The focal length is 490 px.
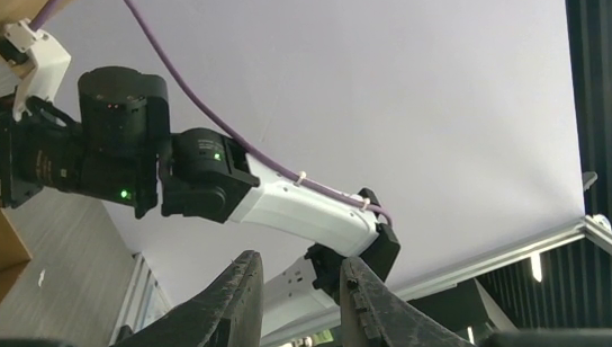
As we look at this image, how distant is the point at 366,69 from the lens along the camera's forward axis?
34.59 inches

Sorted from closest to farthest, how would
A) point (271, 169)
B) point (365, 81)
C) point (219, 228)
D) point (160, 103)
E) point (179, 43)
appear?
1. point (160, 103)
2. point (271, 169)
3. point (179, 43)
4. point (365, 81)
5. point (219, 228)

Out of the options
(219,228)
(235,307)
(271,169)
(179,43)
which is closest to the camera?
(235,307)

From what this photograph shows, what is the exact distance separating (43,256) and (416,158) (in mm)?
667

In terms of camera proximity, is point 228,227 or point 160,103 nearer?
point 160,103

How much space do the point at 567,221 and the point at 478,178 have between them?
26.2cm

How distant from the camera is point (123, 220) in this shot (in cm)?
90.8

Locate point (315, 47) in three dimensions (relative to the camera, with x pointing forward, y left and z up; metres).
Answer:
(0.851, -0.016, 0.215)

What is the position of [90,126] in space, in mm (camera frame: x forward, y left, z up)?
(389, 172, 37)

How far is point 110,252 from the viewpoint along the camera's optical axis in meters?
0.825

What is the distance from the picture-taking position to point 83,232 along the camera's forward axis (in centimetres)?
75.2

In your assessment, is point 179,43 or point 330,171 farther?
point 330,171

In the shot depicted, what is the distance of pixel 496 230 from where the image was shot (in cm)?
105.6

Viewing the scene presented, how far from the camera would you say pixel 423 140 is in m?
0.949

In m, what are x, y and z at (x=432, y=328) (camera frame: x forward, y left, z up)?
(0.083, -0.022, -0.027)

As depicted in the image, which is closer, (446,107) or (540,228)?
(446,107)

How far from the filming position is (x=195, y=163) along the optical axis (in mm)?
430

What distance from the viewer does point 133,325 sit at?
80.1 centimetres

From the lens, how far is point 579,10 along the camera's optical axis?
2.642 metres

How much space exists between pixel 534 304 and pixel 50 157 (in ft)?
15.248

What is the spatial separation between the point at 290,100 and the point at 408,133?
0.782 ft

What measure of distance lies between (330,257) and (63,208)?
0.407m

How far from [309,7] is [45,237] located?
1.762 feet
